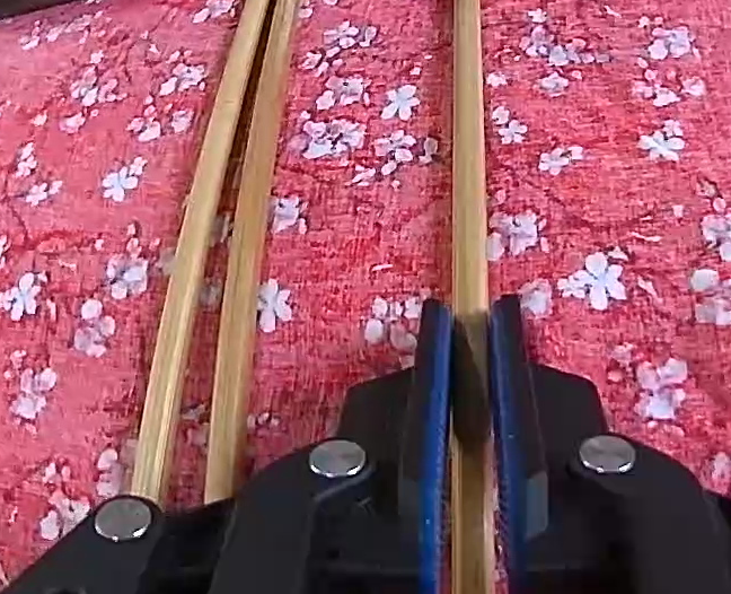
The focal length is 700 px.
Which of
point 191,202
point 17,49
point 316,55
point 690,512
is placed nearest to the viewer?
point 690,512

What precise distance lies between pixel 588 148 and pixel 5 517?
155 millimetres

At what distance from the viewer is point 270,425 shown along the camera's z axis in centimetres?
13.4

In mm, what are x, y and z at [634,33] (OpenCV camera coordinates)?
(69, -67, 161)

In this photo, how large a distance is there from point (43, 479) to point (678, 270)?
140mm

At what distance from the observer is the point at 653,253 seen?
13.3 centimetres

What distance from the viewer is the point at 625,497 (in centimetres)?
7.0

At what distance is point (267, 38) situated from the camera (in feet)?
0.599

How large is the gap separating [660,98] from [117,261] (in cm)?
13.5

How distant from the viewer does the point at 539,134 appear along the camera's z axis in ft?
0.499

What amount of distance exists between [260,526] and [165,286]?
0.092 m

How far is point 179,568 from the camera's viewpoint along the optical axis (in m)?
0.073

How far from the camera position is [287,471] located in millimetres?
80

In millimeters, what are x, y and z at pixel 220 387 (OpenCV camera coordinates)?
(-29, 18, 135)

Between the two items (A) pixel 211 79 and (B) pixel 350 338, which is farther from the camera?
(A) pixel 211 79

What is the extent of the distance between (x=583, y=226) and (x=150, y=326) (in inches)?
3.76

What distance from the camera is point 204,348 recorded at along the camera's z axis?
0.475ft

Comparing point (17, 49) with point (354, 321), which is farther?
point (17, 49)

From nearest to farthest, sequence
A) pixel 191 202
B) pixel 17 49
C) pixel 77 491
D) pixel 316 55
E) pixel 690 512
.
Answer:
1. pixel 690 512
2. pixel 77 491
3. pixel 191 202
4. pixel 316 55
5. pixel 17 49

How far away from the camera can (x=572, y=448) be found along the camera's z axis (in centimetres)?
8.1

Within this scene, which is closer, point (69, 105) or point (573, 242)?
point (573, 242)

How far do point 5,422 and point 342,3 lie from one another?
14.3 centimetres

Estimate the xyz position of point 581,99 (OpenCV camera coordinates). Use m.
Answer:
(0.051, -0.046, 0.155)
